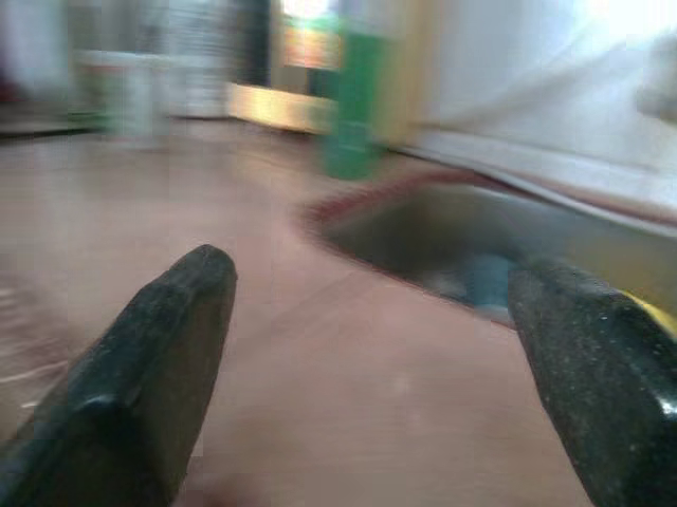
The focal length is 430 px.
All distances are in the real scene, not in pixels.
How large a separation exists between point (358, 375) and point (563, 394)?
0.095 metres

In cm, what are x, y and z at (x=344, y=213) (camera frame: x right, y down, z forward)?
(0.5, -2.8, 37.6)

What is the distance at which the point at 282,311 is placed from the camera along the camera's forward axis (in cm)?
20.0

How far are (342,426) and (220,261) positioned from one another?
7.5 cm

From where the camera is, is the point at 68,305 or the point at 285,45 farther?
the point at 285,45

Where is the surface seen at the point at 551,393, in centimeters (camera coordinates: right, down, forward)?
(4.0, 2.8, 8.0)

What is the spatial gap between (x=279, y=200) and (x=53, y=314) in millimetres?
203

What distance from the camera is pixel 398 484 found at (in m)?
0.118

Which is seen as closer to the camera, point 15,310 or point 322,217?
point 15,310

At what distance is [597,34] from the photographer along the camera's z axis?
48.3 cm

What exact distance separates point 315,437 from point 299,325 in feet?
0.213

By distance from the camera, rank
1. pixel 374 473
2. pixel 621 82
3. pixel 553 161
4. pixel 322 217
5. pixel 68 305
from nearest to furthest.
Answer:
pixel 374 473
pixel 68 305
pixel 322 217
pixel 621 82
pixel 553 161

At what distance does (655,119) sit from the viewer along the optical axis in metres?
0.477

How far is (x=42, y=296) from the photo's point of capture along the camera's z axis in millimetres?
192

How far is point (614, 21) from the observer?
1.550 feet

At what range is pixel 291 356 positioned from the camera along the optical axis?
0.169 meters

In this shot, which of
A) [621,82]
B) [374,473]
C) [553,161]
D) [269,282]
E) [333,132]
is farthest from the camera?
[553,161]

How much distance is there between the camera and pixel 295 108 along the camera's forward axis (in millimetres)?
534

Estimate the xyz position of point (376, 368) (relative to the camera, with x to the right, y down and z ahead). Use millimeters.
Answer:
(15, 48, 167)

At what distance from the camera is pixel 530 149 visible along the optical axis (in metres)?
0.558

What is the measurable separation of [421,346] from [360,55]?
297mm

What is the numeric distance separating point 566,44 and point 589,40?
0.024 m
